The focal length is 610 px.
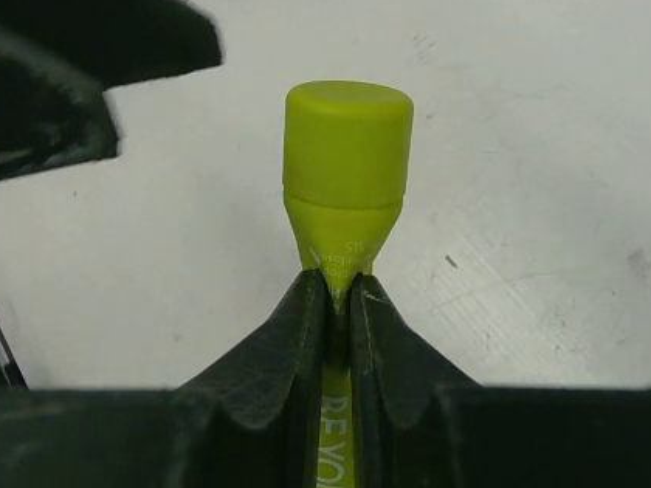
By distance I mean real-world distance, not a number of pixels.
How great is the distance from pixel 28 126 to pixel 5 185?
600mm

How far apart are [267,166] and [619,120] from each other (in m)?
0.286

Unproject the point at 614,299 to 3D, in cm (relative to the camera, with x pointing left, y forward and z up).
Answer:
(-19.8, 41.2, -3.8)

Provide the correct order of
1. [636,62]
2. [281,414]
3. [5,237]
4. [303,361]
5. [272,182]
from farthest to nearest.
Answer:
[5,237] → [272,182] → [636,62] → [303,361] → [281,414]

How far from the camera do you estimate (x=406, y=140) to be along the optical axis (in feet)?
0.425

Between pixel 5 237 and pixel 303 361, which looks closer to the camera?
pixel 303 361

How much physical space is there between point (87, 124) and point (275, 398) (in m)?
0.057

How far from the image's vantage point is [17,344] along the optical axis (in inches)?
22.33

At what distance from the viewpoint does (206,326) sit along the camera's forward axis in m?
0.509

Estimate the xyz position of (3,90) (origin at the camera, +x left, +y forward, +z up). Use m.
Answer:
(0.051, 0.098, 0.025)

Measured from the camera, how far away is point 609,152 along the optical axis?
1.444ft

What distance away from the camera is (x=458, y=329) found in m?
0.442

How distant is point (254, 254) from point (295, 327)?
41.0cm

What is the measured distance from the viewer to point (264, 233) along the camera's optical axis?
51.6cm

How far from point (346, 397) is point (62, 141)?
0.077 m

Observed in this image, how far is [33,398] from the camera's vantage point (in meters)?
0.034

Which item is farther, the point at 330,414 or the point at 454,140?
the point at 454,140

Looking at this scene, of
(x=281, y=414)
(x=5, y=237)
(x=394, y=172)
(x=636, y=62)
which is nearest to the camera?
(x=281, y=414)

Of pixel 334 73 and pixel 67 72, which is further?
pixel 334 73

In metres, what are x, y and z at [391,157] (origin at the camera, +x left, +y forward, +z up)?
(-0.014, 0.127, 0.018)

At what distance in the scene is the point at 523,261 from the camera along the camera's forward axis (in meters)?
0.440

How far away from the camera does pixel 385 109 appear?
0.122 m
